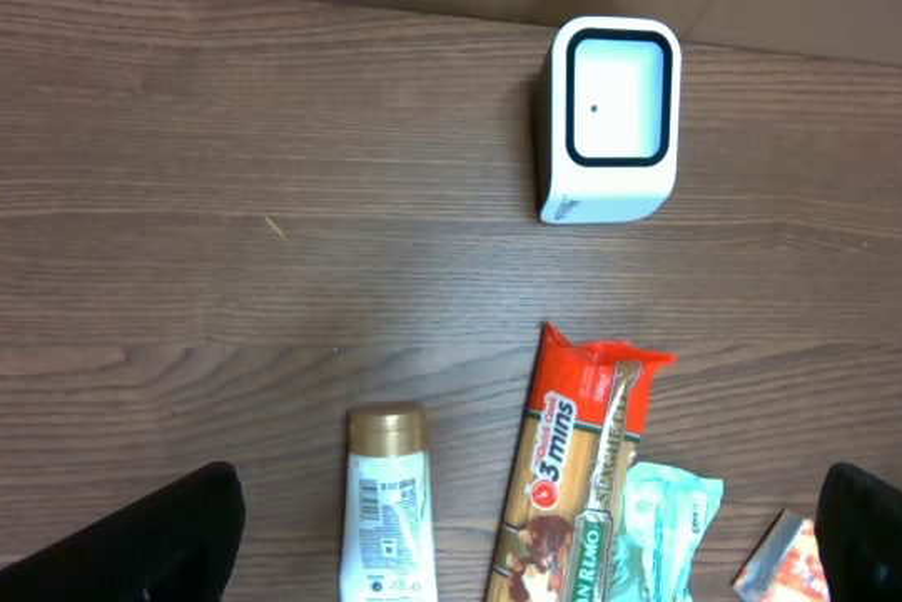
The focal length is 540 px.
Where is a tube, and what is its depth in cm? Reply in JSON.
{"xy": [388, 544], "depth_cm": 33.1}
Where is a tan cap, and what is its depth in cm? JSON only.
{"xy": [388, 425], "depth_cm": 33.6}
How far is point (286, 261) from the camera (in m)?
0.375
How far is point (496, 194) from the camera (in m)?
0.410
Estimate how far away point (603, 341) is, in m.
0.411
